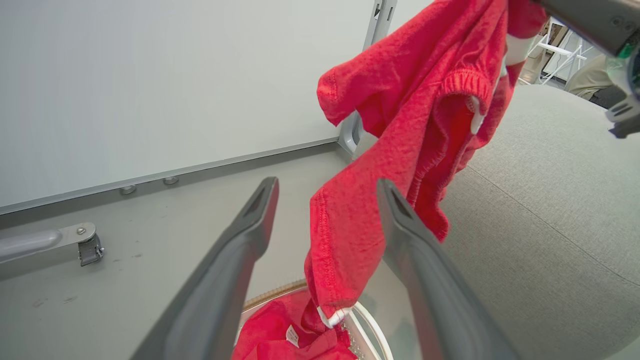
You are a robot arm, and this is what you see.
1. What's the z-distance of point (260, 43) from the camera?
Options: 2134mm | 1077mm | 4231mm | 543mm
543mm
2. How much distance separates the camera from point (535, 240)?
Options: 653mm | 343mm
343mm
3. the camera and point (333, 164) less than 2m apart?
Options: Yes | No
Yes
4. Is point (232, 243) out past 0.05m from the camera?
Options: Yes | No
Yes
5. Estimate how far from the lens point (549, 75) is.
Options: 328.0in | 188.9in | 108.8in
108.8in
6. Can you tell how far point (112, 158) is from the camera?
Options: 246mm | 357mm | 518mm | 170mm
518mm
